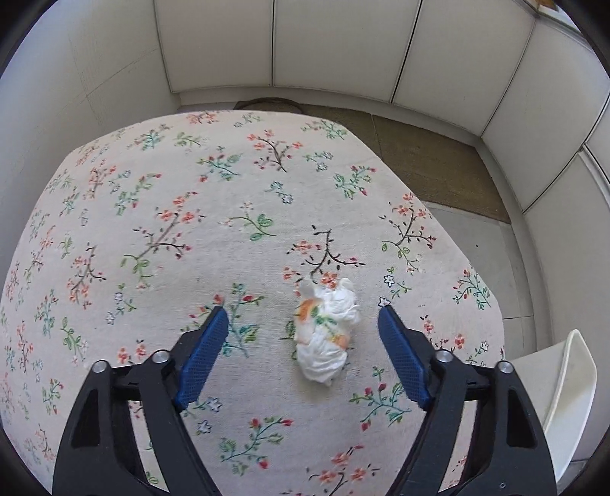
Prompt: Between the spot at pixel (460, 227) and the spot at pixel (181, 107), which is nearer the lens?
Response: Pretty sure it's the spot at pixel (460, 227).

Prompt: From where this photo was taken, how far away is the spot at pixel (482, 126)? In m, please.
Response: I'd estimate 0.61 m.

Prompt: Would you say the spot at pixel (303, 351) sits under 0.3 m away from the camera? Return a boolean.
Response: true

